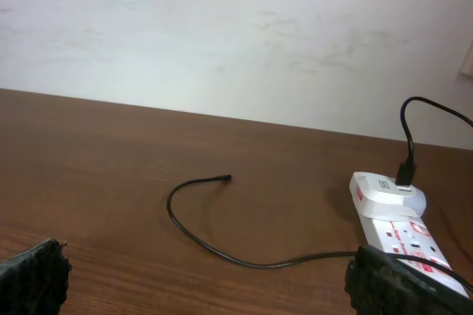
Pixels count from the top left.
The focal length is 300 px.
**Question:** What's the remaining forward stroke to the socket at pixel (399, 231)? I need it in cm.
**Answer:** Close to 18.7 centimetres.

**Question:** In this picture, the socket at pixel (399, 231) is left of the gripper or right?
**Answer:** Right!

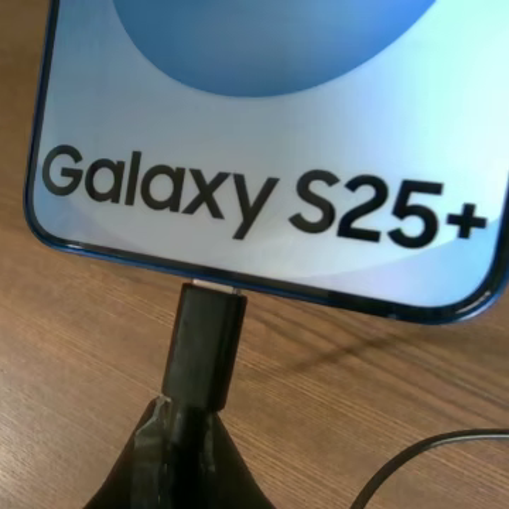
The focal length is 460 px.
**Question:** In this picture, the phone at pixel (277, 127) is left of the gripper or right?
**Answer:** Right!

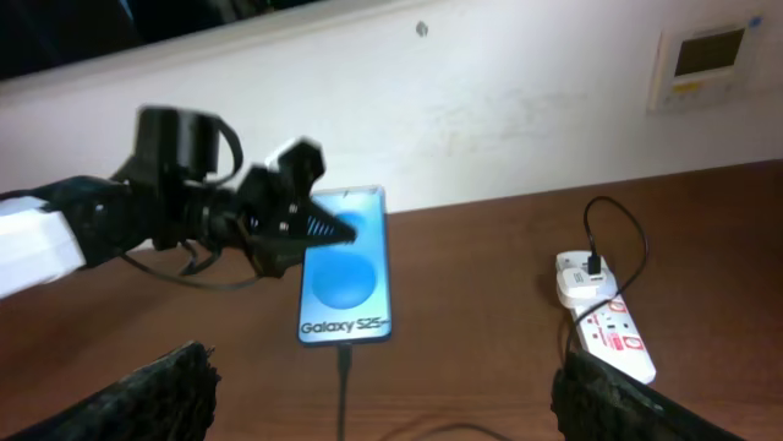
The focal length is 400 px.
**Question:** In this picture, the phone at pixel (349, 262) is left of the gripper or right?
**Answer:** Left!

